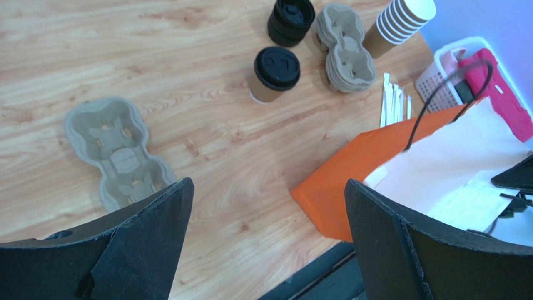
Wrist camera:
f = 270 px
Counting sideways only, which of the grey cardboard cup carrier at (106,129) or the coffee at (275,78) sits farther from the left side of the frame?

the coffee

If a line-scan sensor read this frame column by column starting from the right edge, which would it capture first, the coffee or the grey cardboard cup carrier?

the coffee

